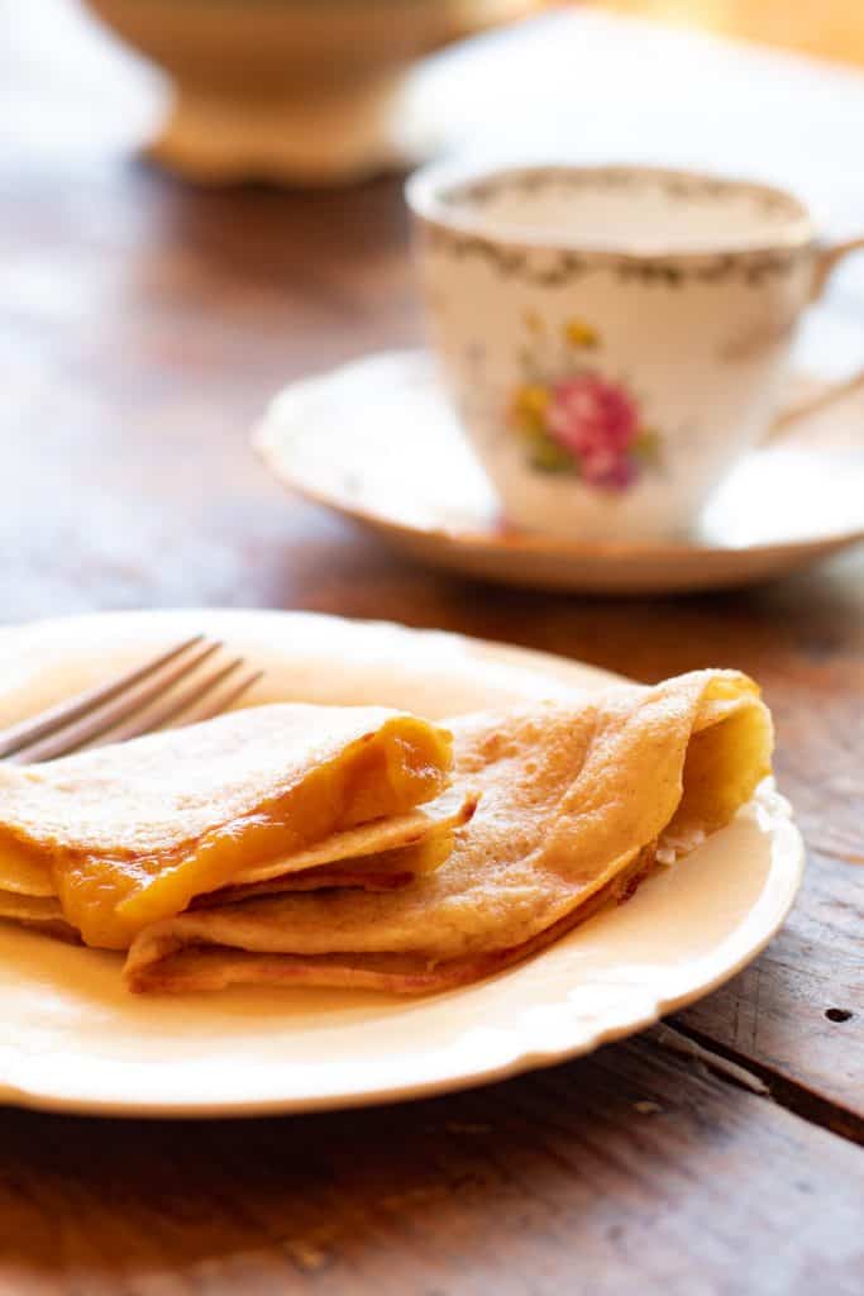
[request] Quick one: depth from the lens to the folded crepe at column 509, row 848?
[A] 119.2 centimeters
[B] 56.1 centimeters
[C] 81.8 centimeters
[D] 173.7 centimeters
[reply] [B]
